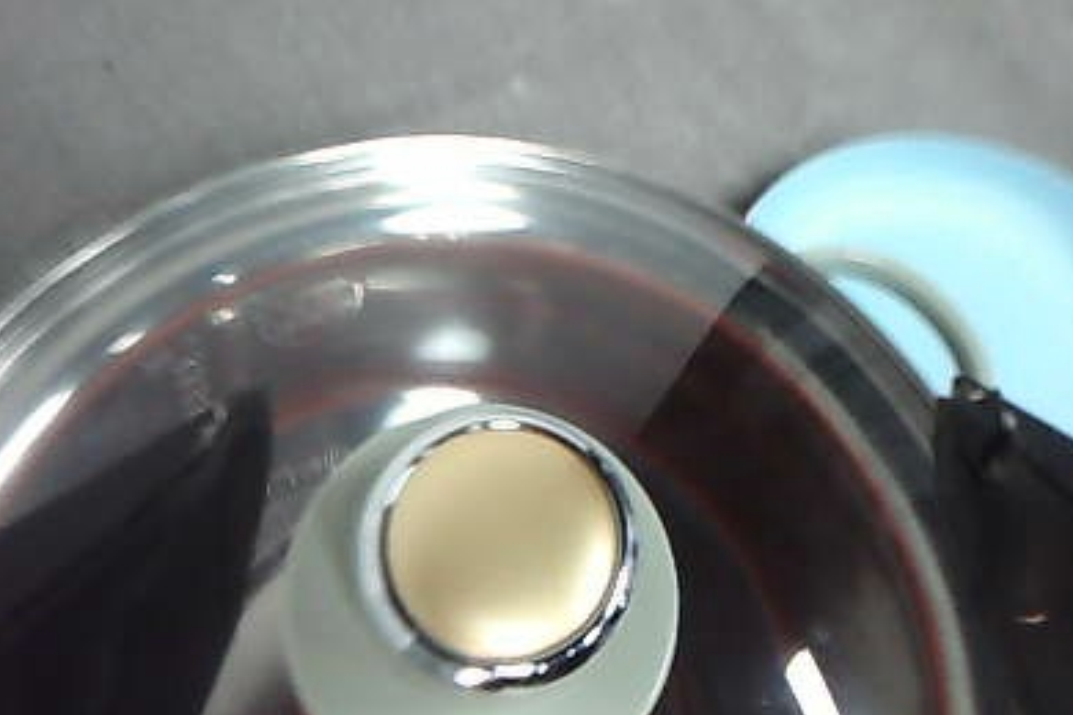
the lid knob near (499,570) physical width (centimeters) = 3.9
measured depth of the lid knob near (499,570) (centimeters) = 20.0
